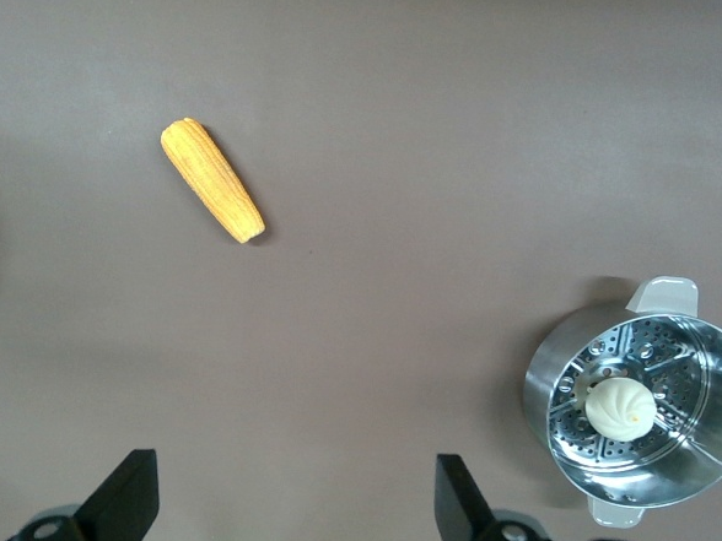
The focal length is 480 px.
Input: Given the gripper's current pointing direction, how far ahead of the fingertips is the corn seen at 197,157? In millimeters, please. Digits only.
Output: 386
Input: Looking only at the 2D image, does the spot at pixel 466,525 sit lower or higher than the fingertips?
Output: lower
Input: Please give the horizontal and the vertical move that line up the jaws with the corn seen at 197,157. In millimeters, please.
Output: left 136 and up 165
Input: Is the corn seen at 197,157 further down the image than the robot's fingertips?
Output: no
